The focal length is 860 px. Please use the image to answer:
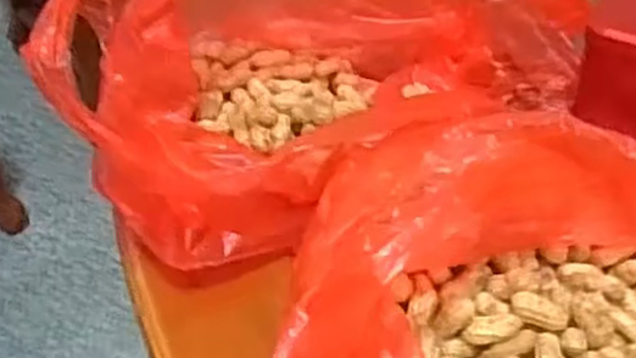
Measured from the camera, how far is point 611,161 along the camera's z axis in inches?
15.31

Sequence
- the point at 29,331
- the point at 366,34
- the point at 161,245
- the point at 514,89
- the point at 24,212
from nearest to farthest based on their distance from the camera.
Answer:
1. the point at 161,245
2. the point at 514,89
3. the point at 366,34
4. the point at 29,331
5. the point at 24,212

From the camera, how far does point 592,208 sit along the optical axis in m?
0.407

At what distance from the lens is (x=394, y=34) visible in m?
0.582

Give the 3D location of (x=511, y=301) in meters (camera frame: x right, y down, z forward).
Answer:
(0.087, 0.055, 0.389)

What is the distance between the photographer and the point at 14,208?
5.089 feet

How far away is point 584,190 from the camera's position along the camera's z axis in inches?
15.82

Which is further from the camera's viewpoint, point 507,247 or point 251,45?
point 251,45

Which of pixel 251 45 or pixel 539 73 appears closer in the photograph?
pixel 539 73

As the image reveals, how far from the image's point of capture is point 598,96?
498 millimetres

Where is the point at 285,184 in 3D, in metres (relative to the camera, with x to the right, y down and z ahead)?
(-0.019, 0.003, 0.509)

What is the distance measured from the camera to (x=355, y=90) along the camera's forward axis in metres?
0.570

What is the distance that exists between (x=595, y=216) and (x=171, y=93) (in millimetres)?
299

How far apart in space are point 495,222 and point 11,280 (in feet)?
4.091

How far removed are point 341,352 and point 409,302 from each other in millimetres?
62

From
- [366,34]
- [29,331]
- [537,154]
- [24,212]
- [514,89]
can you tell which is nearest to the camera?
[537,154]

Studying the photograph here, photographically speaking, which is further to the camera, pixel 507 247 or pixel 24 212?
pixel 24 212

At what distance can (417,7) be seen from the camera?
0.584 meters

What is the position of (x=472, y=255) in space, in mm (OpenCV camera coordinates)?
(71, 35, 393)

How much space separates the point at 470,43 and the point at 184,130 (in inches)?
7.88

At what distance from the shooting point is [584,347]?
382mm

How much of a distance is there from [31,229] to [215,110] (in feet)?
3.623
